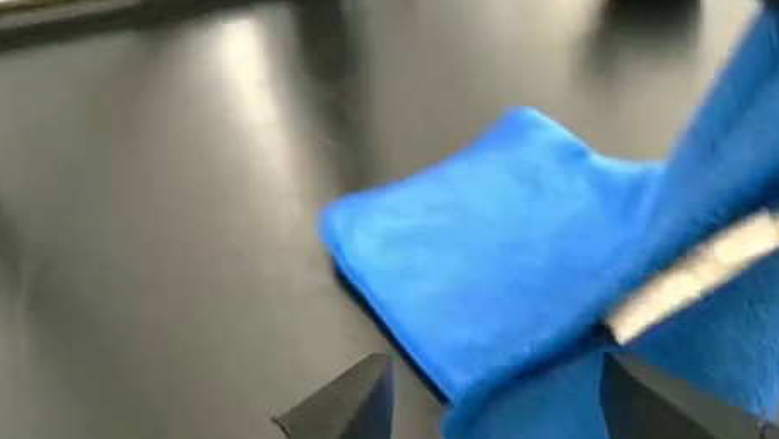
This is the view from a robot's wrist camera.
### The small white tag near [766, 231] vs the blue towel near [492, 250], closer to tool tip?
small white tag

